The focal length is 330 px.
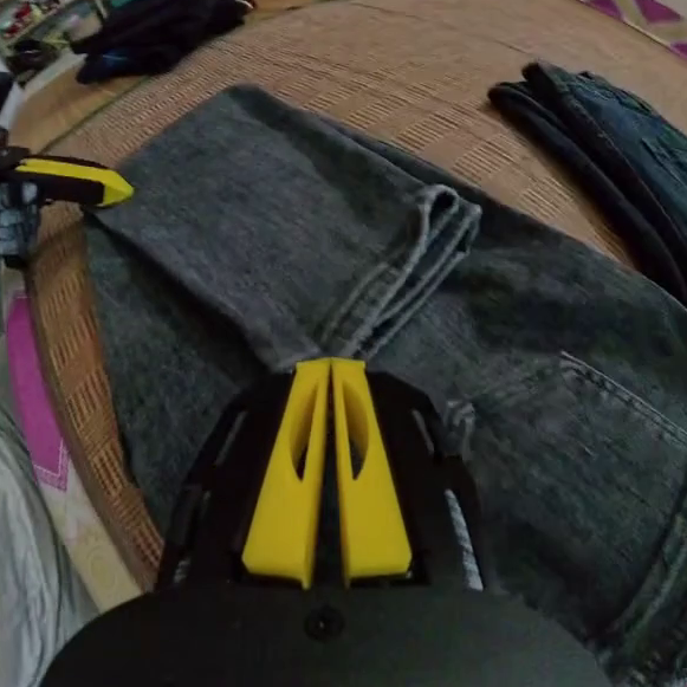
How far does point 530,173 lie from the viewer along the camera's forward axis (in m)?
0.27

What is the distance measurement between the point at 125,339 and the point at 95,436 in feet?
0.28

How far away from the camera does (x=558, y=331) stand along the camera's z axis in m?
0.19

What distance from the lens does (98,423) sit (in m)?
0.23

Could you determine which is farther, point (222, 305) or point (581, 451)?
point (222, 305)

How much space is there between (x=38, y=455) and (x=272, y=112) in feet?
1.36

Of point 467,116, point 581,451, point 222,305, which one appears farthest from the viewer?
point 467,116

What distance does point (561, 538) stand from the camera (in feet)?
0.46

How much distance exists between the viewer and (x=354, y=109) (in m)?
0.32

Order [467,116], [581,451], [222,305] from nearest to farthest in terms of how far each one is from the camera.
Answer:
1. [581,451]
2. [222,305]
3. [467,116]

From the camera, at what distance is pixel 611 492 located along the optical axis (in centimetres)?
14.5

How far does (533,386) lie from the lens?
0.18m

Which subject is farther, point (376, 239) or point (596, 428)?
point (376, 239)

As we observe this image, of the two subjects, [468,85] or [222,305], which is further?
[468,85]

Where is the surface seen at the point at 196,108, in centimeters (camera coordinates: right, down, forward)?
(-18.3, -30.3, 34.4)

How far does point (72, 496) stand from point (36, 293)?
0.25 m

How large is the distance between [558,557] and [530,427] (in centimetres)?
7.7

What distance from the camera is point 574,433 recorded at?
166 mm

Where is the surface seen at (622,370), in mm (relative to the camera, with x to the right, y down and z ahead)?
(184, 15, 176)

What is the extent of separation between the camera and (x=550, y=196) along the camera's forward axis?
25.2 cm

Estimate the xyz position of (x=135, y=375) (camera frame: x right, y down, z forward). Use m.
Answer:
(-0.156, 0.022, 0.221)

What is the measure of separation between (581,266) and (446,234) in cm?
10.1

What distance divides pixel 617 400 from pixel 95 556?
0.39 meters
